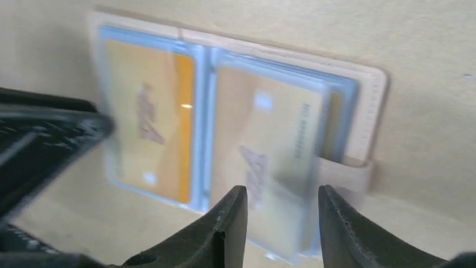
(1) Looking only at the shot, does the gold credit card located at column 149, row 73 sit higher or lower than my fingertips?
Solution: Higher
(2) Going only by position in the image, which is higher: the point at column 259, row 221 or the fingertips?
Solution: The fingertips
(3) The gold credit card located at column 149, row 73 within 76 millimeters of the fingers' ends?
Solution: No
